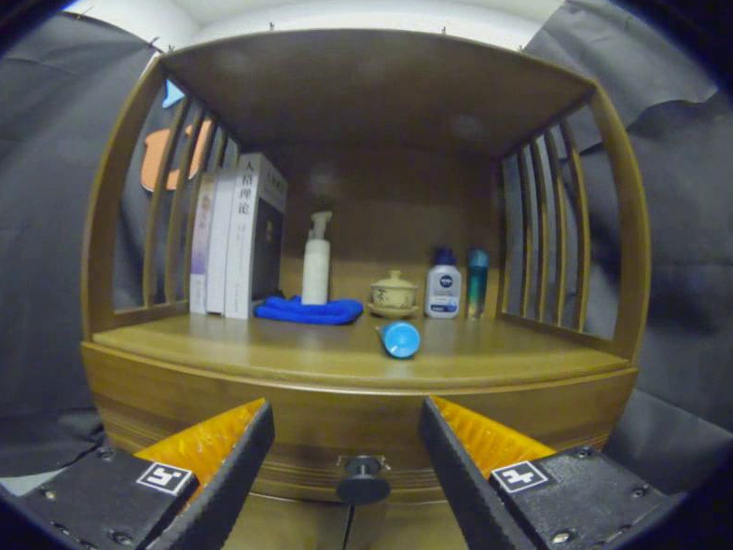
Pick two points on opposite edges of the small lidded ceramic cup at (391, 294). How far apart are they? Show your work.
Actual size: about 7.4 cm
Opposite edges: (370, 294), (416, 294)
Size in pixels = 416 - 370 = 46 px
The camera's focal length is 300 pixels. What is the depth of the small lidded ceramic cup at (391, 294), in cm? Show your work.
Depth = focal length * actual size / size in pixels = 300 * 7.4 / 46 = 48.3 cm
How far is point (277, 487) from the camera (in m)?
0.190
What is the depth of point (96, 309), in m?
0.212
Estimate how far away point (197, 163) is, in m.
0.388
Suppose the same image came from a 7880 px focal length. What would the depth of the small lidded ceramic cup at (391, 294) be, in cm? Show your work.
Depth = focal length * actual size / size in pixels = 7880 * 7.4 / 46 = 1267.7 cm
